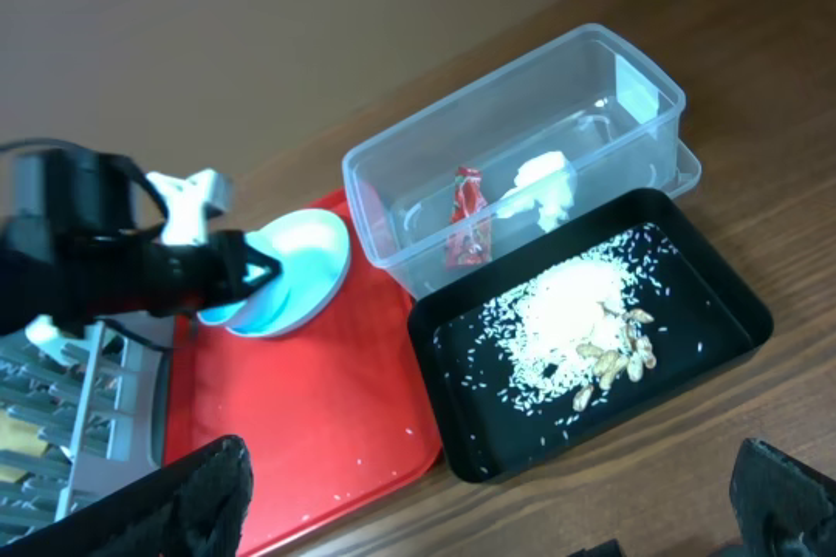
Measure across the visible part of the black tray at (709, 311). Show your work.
Real size ≈ 26.9 cm
Opposite edges: (432, 403), (722, 259)
Apparent size = sqrt((722 - 432)^2 + (403 - 259)^2) = 324 px
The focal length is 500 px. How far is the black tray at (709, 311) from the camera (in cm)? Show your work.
Depth = focal length * real size / apparent size = 500 * 26.9 / 324 = 41.5 cm
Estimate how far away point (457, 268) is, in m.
0.48
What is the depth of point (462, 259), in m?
0.47
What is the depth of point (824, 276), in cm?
40.5
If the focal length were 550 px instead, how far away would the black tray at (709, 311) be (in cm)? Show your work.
Depth = focal length * real size / apparent size = 550 * 26.9 / 324 = 45.7 cm
